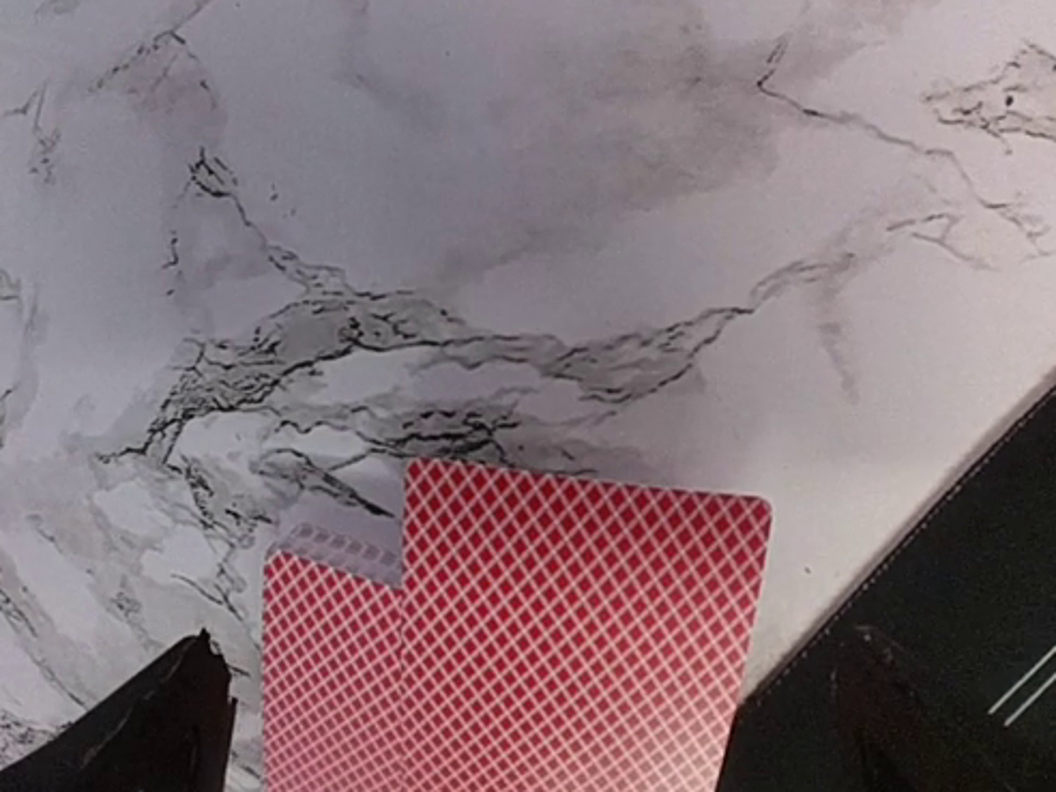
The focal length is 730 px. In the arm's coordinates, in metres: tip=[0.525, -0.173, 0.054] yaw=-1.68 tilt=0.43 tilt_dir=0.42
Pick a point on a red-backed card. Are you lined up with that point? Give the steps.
Red-backed card: pixel (582, 610)
Going straight down, the gripper lands at: (564, 605)
Gap right in the image ~ 0.003 m
Gap up in the image ~ -0.002 m
Image right, in the arm's axes = (cos(yaw), sin(yaw)) = (cos(-1.68), sin(-1.68)) = (-0.109, -0.994)
Image up, in the arm's axes = (-sin(yaw), cos(yaw)) = (0.994, -0.109)
Move = gap right * image right + gap up * image up = 0.003 * (-0.109, -0.994) + (-0.002) * (0.994, -0.109) = (-0.002, -0.003) m
New position = tip + move = (0.525, -0.173) + (-0.002, -0.003) = (0.523, -0.176) m
Length of the move = sqrt((-0.002)**2 + (-0.003)**2) = 0.004 m
Lined up (within 0.02 m)? 0.004 < 0.02, so yes
